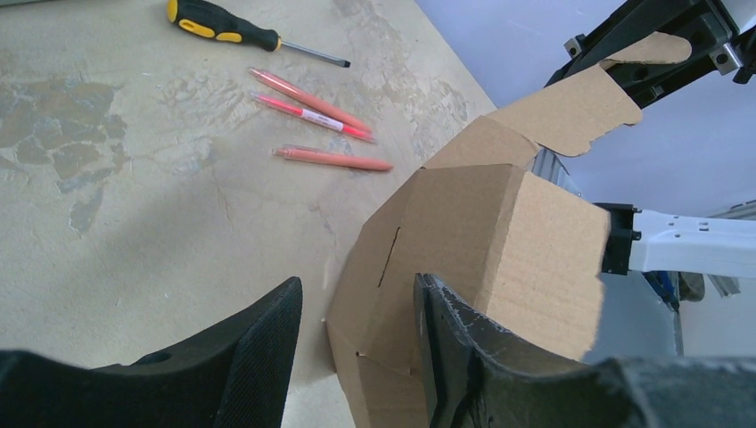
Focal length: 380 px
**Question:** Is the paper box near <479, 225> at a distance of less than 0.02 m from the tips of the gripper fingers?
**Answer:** no

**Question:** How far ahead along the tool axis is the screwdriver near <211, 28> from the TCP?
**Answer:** 0.269 m ahead.

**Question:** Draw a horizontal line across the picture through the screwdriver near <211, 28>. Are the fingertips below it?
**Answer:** Yes.

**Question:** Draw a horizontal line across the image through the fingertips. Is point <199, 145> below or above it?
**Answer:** Point <199, 145> appears above the fingertips in the image.

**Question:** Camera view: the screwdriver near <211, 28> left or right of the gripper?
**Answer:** Left, no doubt.

